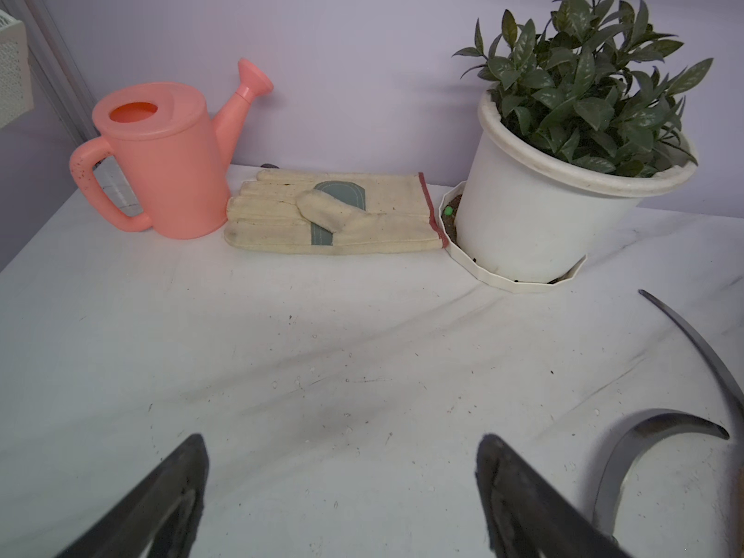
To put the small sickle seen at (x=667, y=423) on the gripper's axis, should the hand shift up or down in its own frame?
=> Down.
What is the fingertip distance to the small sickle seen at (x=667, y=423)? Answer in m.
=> 0.317 m.
